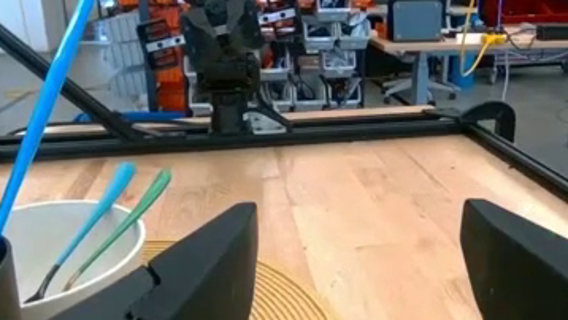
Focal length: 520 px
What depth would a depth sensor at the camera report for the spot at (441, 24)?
2306mm
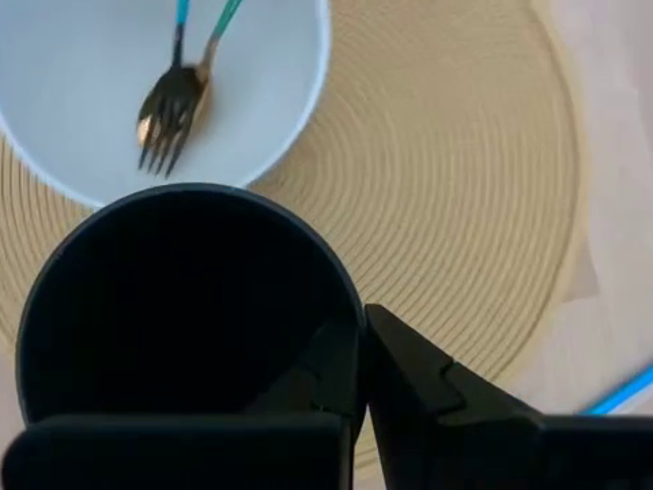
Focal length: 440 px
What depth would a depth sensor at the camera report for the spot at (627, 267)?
252mm
